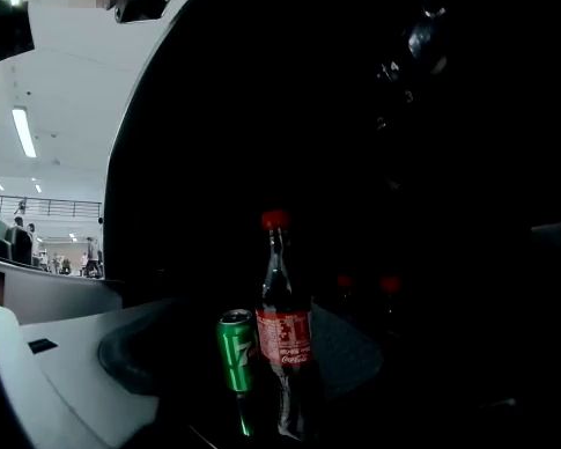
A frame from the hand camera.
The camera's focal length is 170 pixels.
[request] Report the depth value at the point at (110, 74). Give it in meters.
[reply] It's about 0.933 meters away.
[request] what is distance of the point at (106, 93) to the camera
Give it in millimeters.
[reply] I'd say 1105 millimeters.
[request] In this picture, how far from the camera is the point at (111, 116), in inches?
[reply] Approximately 56.6 inches.
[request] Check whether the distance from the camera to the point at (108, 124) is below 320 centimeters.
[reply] Yep
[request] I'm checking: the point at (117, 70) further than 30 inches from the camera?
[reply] Yep
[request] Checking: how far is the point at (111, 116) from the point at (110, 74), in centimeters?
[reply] I get 71.8 centimeters.
